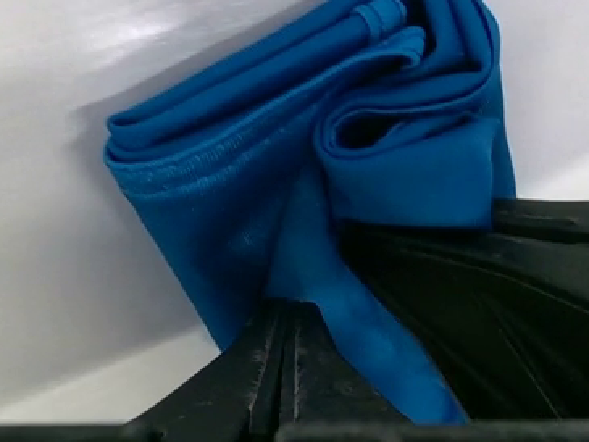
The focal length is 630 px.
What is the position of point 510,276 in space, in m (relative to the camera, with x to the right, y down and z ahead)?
(0.038, 0.010, 0.109)

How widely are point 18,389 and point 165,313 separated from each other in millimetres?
34

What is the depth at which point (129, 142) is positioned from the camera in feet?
0.36

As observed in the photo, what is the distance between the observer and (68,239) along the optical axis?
120mm

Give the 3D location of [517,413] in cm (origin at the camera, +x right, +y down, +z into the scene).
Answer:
(4.2, 3.6, 11.6)

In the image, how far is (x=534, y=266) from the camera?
0.351 ft

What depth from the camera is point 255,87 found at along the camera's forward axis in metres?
0.11

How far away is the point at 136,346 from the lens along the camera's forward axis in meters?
0.14

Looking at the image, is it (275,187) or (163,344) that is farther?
(163,344)

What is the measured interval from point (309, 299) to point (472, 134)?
4.8 centimetres

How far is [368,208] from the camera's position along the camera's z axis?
125 millimetres

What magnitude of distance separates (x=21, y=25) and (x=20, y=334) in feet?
0.20

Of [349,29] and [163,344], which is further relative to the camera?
[163,344]

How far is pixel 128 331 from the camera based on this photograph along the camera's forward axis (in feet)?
0.45

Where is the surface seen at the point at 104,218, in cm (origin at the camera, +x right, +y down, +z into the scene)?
(-3.6, 0.0, 12.1)

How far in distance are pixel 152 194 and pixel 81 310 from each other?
34 mm

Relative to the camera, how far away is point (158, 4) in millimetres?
106

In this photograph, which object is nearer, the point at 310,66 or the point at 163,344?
the point at 310,66

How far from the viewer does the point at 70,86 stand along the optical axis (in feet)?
0.35

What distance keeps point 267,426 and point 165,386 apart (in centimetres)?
8.3

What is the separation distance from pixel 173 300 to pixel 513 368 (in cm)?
7.2
